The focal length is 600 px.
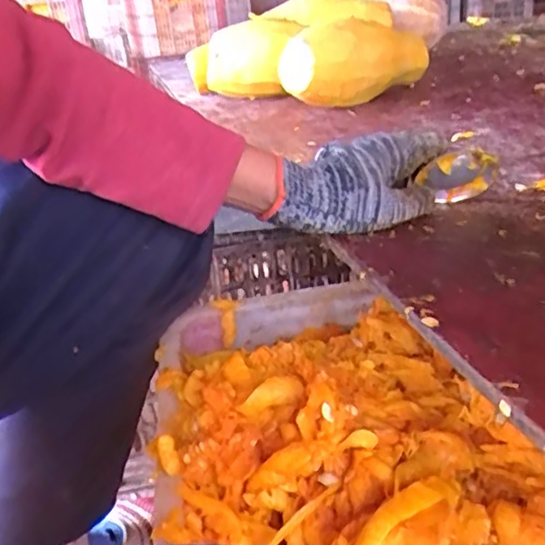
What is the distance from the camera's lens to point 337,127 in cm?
73.9

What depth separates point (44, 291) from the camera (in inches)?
15.46

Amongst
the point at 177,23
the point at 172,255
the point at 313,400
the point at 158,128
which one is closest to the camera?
the point at 313,400

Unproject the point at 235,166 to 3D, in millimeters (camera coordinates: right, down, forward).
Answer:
(-25, -72, 413)

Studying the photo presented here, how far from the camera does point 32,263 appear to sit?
1.280ft

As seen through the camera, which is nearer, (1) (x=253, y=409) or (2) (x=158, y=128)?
(1) (x=253, y=409)

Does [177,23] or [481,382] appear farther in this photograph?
[177,23]

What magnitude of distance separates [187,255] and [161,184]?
0.224 feet

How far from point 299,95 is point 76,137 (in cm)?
48.0

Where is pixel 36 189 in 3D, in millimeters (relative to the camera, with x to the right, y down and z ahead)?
(-156, -55, 401)

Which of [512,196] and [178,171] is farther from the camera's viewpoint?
[512,196]

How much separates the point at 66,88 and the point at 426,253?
0.253 m

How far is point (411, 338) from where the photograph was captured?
44.0cm

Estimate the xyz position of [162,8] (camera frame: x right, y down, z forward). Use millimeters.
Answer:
(-387, -924, 2120)

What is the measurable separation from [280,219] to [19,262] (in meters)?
0.176

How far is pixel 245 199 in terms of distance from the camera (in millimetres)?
433

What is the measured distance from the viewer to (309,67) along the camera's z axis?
2.495ft

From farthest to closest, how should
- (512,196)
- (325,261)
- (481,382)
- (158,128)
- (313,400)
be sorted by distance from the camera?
(325,261)
(512,196)
(158,128)
(313,400)
(481,382)

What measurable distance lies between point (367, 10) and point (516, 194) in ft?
1.989

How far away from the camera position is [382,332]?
1.448 feet

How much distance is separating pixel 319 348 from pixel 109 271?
0.164 metres

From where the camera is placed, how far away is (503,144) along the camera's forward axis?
61.9 cm

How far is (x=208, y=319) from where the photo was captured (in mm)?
505
